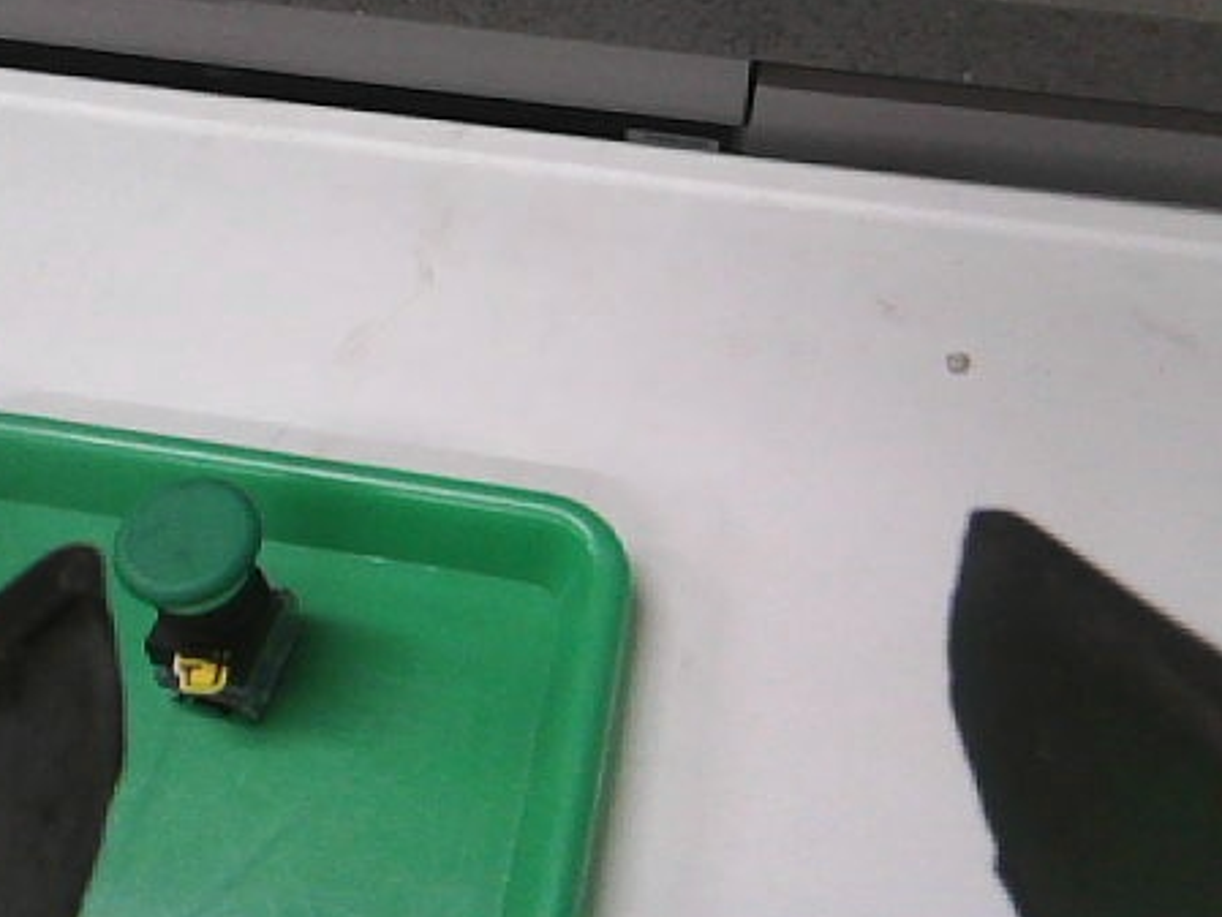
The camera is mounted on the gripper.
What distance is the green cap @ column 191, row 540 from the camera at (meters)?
0.353 m
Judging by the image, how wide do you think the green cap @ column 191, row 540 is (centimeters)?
3.6 cm
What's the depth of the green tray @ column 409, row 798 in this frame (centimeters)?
38.4 cm
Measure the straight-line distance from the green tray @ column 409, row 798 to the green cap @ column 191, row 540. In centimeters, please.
10.2 cm
